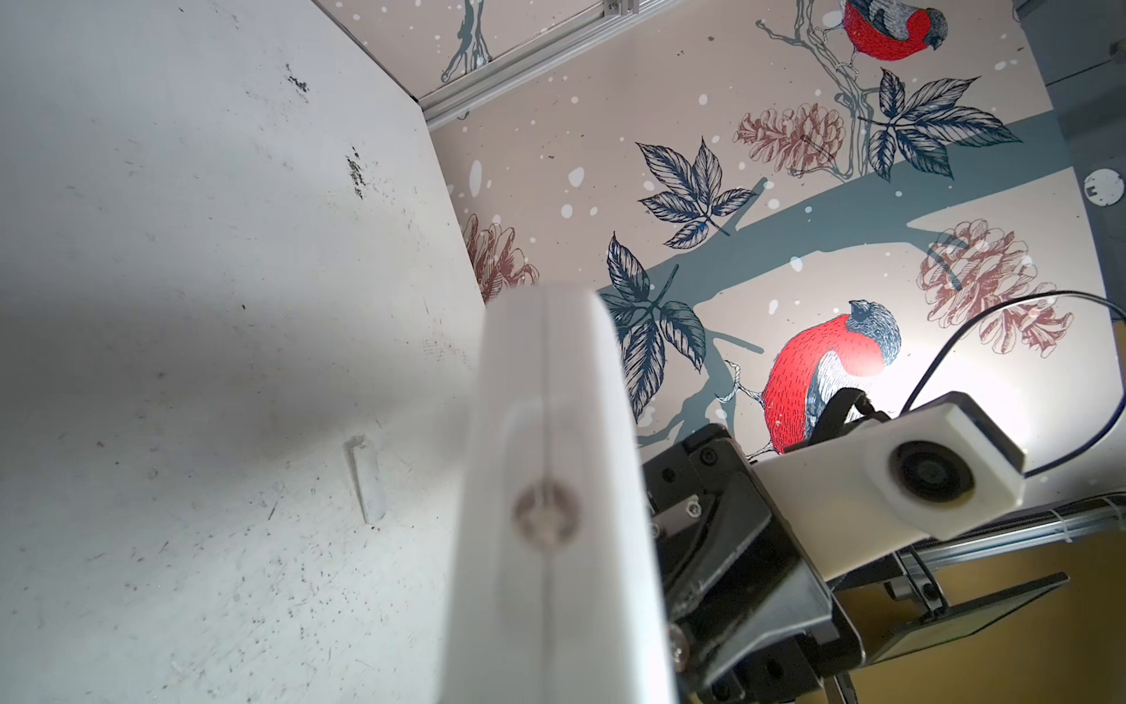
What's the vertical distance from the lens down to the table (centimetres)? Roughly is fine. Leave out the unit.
25
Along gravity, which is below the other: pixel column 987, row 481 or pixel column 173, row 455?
pixel column 173, row 455
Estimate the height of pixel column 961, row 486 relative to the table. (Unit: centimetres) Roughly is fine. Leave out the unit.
33
